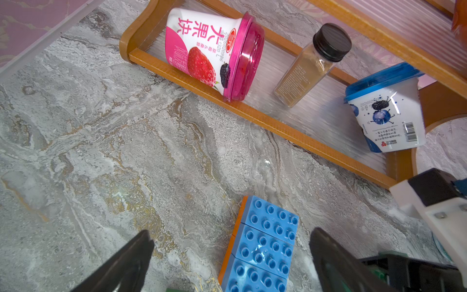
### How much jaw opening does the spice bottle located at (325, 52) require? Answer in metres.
0.041 m

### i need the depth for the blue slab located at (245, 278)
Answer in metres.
0.166 m

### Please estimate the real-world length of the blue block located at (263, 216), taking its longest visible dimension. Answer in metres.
0.066 m

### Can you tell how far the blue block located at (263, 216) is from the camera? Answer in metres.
0.190 m

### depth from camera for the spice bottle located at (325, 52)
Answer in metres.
0.188 m

